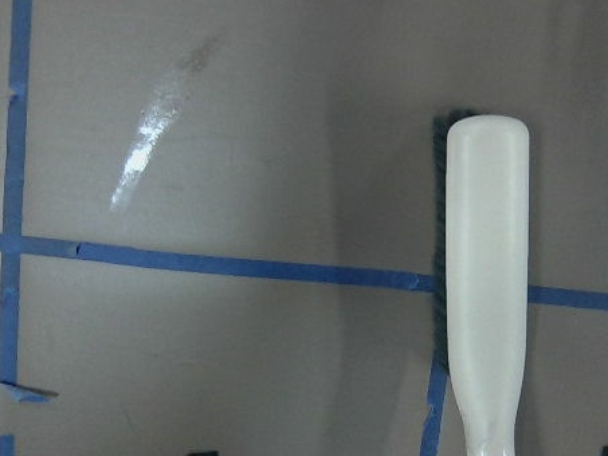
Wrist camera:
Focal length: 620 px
> Estimate how far from the lens the point at x=550, y=334 is.
0.339 m
> Let me know the depth of the point at x=392, y=20.
0.323 m
> Estimate depth: the point at x=204, y=130.
0.335 m
> What's the spatial distance between the point at x=204, y=130 and the point at x=550, y=334?
0.221 m
